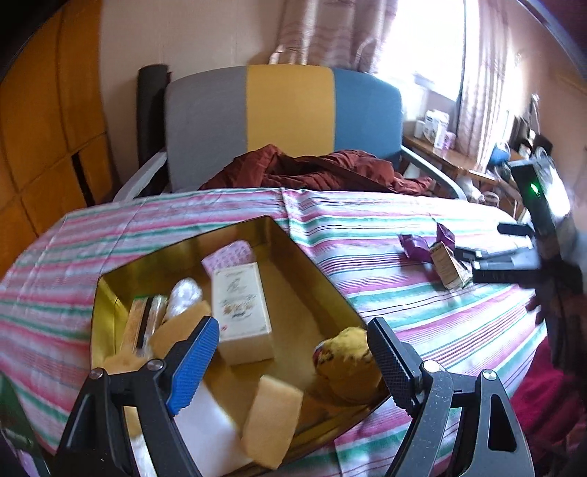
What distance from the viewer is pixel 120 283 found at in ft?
0.833

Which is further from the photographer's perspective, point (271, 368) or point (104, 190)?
point (104, 190)

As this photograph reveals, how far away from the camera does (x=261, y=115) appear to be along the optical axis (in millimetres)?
807

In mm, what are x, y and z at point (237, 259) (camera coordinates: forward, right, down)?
(289, -71, 4)

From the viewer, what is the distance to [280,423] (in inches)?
4.92

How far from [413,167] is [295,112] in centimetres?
91.2

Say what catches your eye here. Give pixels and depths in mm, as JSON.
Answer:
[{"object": "white box", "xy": [240, 297], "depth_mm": 218}, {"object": "fuzzy yellow toy", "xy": [345, 367], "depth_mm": 157}, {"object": "white block", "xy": [209, 426], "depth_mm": 146}, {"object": "striped worktop", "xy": [404, 316], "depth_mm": 266}, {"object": "pink roller", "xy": [229, 255], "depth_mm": 289}, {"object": "gold tin", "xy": [110, 301], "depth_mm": 242}]

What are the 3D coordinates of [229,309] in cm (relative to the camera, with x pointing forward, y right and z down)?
(20.6, -5.9, 5.1)

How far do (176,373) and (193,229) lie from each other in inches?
14.10

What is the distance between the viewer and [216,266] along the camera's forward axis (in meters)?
0.279

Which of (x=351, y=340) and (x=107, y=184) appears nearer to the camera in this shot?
(x=351, y=340)

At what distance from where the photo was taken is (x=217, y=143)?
0.845 meters

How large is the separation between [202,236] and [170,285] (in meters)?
0.086

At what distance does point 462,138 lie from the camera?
1.101m

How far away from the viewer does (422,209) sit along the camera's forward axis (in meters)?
0.489

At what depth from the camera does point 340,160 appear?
1.982 feet

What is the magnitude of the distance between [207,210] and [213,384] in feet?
1.096

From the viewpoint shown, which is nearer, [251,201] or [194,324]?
[194,324]
